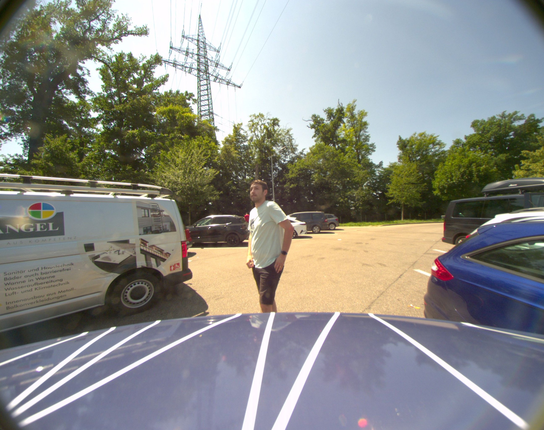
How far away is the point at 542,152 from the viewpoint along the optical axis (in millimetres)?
13624

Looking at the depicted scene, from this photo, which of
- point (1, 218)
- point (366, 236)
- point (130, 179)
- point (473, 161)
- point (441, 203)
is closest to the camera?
point (1, 218)

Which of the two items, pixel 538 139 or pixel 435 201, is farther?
pixel 435 201

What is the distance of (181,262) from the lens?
3.60m

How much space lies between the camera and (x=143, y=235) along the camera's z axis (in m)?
3.15

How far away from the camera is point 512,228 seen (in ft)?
10.9

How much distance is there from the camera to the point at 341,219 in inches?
1269

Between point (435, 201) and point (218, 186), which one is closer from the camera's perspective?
point (218, 186)

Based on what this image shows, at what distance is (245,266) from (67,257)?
7.88ft

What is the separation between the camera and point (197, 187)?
53.6ft

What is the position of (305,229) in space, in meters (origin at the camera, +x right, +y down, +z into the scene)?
(2.06, 0.77, 12.15)

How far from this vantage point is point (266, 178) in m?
29.8

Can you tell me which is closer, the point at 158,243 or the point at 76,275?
the point at 76,275

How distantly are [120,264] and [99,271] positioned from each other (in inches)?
9.8

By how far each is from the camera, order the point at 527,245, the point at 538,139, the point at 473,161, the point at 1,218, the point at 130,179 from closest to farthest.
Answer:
1. the point at 527,245
2. the point at 1,218
3. the point at 538,139
4. the point at 130,179
5. the point at 473,161

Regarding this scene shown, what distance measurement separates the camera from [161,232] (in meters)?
3.34

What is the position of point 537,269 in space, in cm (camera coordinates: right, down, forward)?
(168, 33, 121)

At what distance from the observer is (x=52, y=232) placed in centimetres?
245

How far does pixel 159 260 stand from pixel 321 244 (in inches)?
325

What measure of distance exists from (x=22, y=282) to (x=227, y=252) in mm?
6698

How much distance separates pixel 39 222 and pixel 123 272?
45.1 inches

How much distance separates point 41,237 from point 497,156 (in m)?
71.3

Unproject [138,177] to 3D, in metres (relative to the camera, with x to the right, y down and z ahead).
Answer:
(-15.08, -4.39, 21.37)
